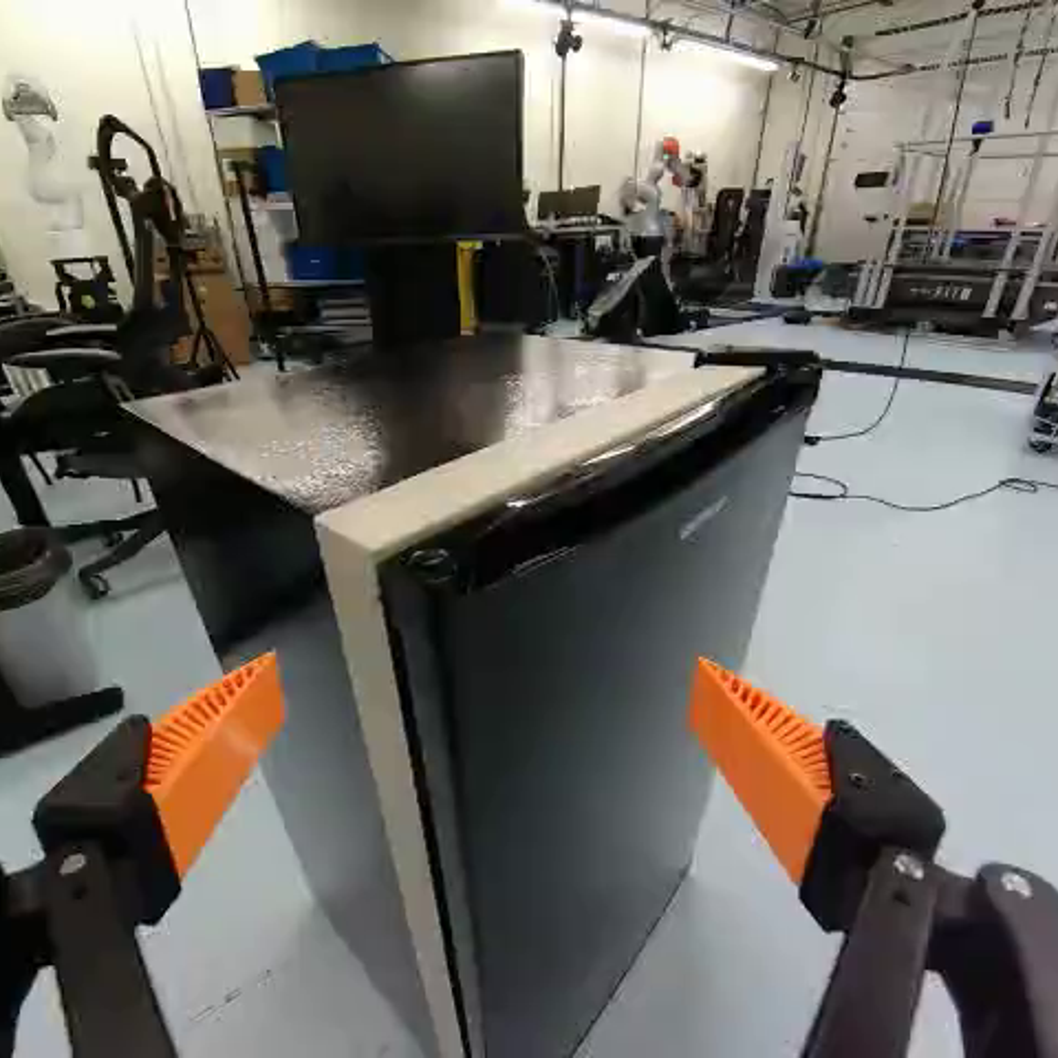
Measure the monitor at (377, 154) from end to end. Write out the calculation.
Real size: about 157.3 cm
Edge pixels: (288, 162), (521, 142)
Apparent size = sqrt((521 - 288)^2 + (162 - 142)^2) = 234 px
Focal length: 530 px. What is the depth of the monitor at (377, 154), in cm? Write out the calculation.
Depth = focal length * real size / apparent size = 530 * 157.3 / 234 = 356.3 cm
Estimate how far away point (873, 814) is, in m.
0.11
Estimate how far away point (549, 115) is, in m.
6.01
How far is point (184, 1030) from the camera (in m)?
0.68
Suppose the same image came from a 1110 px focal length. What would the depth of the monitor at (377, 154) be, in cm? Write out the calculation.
Depth = focal length * real size / apparent size = 1110 * 157.3 / 234 = 746.2 cm
